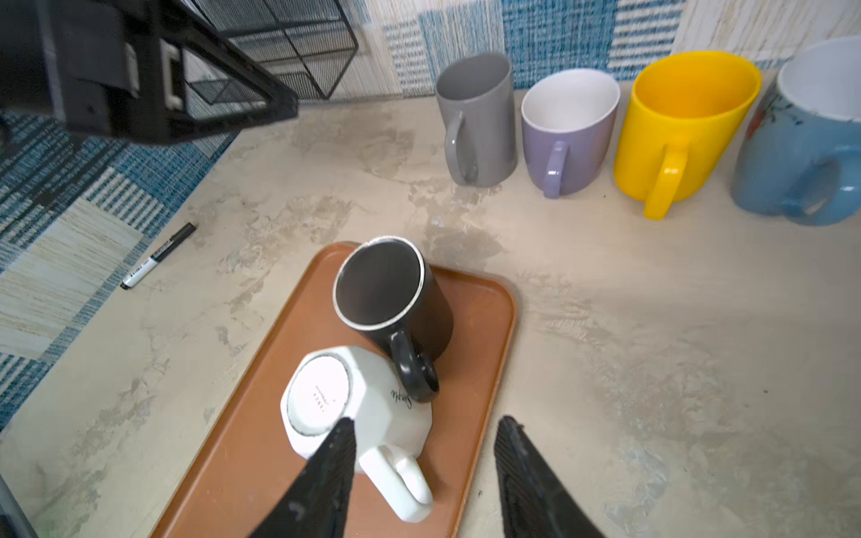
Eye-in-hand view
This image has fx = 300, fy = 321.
[request] Which way must the light blue mug at (776, 172) move to reach the white mug at (345, 382), left or right?
[reply] left
[request] To reach the light blue mug at (776, 172), which way would the black mug at (390, 301) need to slide across the image, right or left?
[reply] right
[request] Pretend the robot grabs the grey mug at (473, 84) and brings it to the light blue mug at (776, 172). Does the gripper carry it left or right in the frame?
[reply] right
